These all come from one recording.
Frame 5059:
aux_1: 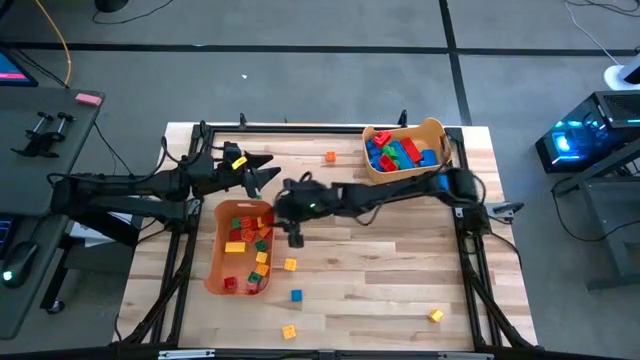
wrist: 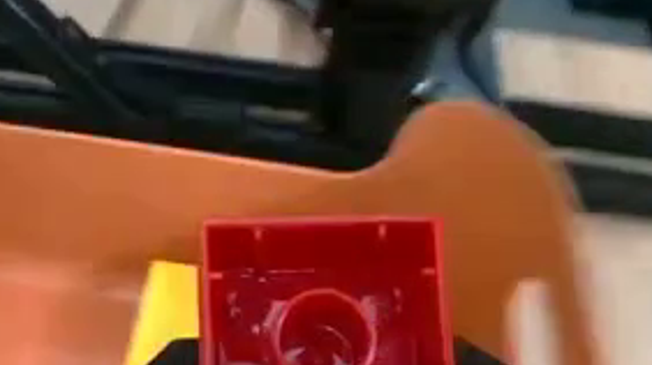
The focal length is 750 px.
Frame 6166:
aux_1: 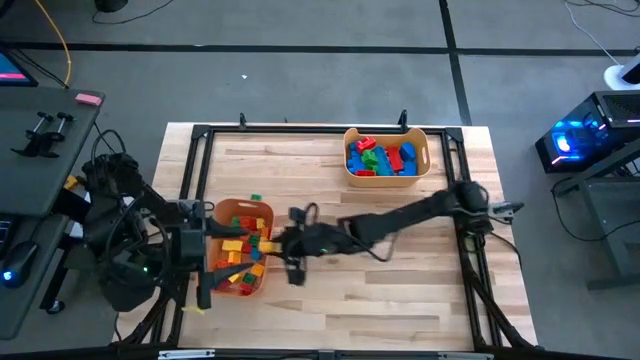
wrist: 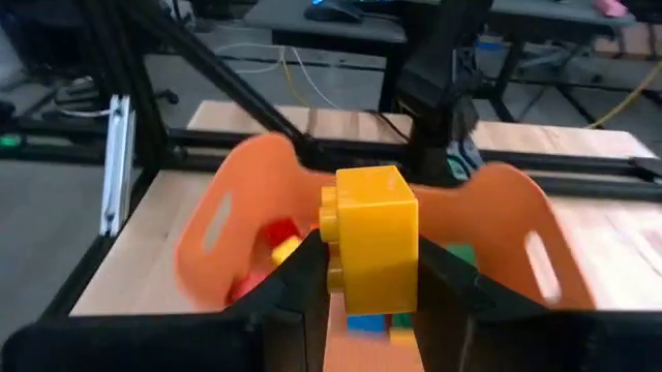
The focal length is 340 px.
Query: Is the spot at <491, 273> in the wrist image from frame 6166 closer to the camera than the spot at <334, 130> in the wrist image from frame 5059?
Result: yes
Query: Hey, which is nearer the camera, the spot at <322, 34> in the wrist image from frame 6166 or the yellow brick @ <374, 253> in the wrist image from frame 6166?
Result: yellow brick @ <374, 253> in the wrist image from frame 6166
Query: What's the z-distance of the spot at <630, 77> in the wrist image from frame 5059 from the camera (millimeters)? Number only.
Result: 559
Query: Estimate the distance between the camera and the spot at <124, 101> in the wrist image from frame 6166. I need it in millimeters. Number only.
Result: 369
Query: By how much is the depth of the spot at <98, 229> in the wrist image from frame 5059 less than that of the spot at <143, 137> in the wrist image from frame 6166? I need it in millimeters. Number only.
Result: 87
